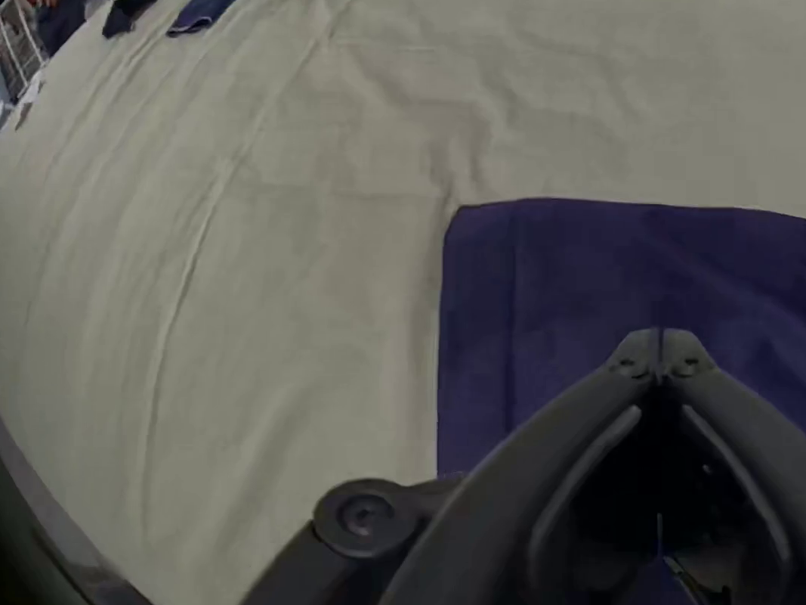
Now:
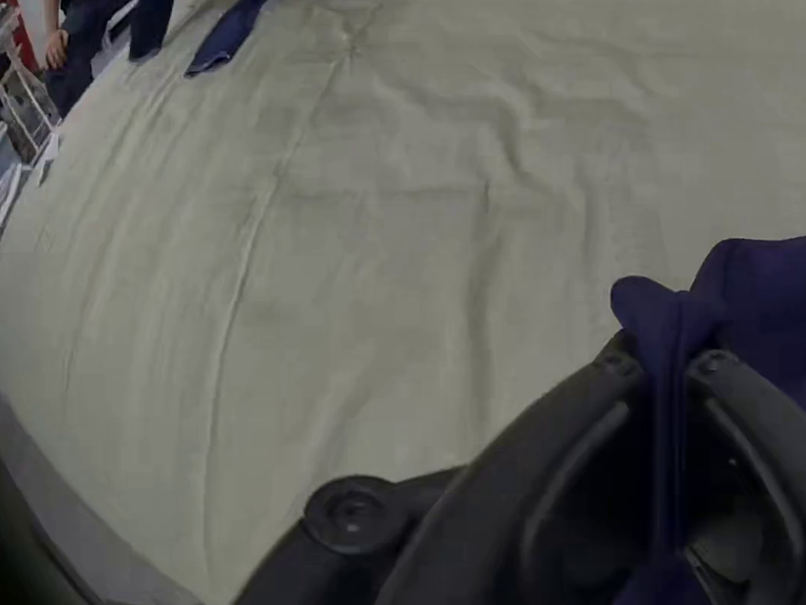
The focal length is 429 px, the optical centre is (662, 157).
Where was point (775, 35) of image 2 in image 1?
[772, 62]
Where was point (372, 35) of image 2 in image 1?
[354, 17]
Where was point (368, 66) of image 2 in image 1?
[345, 49]
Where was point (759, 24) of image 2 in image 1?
[757, 49]
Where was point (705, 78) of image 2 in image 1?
[693, 102]
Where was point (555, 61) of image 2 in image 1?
[537, 67]
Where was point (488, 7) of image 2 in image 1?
[477, 1]
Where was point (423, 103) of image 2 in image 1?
[394, 98]
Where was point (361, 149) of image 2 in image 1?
[324, 140]
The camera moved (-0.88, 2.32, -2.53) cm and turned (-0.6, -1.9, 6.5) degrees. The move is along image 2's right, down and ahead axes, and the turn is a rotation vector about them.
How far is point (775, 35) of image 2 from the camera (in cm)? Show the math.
Match in image 1: (772, 62)
Lens distortion: small
With the camera's turn undone = (772, 62) rotated by (0.6, 1.9, -6.5) degrees = (776, 44)
Parallax in y = 44 - 35 = 9 px, too small to triangulate
Depth by eye ≈ 63.2 cm
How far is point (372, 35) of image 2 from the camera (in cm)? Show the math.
Match in image 1: (354, 17)
Lens distortion: too large to triangulate
Depth by eye ≈ 49.1 cm
